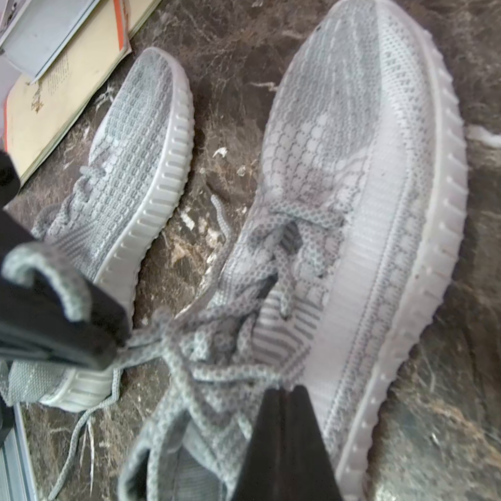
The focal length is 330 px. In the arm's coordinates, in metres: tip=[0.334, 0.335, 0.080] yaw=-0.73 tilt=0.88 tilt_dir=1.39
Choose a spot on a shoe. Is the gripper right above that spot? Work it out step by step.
Shoe: at (320, 302)
Where the gripper would land: (316, 392)
Gap right in the image ≈ 0.004 m
Gap up in the image ≈ 0.029 m
Image right, in the arm's axes = (cos(yaw), sin(yaw)) = (cos(-0.73), sin(-0.73)) = (0.745, -0.667)
Image up, in the arm's axes = (-sin(yaw), cos(yaw)) = (0.667, 0.745)
Move = gap right · image right + gap up · image up = 0.004 · (0.745, -0.667) + 0.029 · (0.667, 0.745) = (0.022, 0.019) m
New position = tip + move = (0.334, 0.335) + (0.022, 0.019) = (0.356, 0.354) m
Distance to move = √(0.022² + 0.019²) = 0.029 m
Lined up (within 0.02 m)? 0.029 ≥ 0.02, so no
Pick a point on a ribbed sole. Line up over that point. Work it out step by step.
Ribbed sole: at (436, 258)
Where the gripper would land: (316, 392)
Gap right in the image ≈ 0.041 m
Gap up in the image ≈ 0.044 m
Image right, in the arm's axes = (cos(yaw), sin(yaw)) = (cos(-0.73), sin(-0.73)) = (0.745, -0.667)
Image up, in the arm's axes = (-sin(yaw), cos(yaw)) = (0.667, 0.745)
Move = gap right · image right + gap up · image up = 0.041 · (0.745, -0.667) + 0.044 · (0.667, 0.745) = (0.060, 0.005) m
New position = tip + move = (0.334, 0.335) + (0.060, 0.005) = (0.394, 0.340) m
Distance to move = √(0.060² + 0.005²) = 0.060 m
Lined up already (within 0.02 m)? 0.060 ≥ 0.02, so no
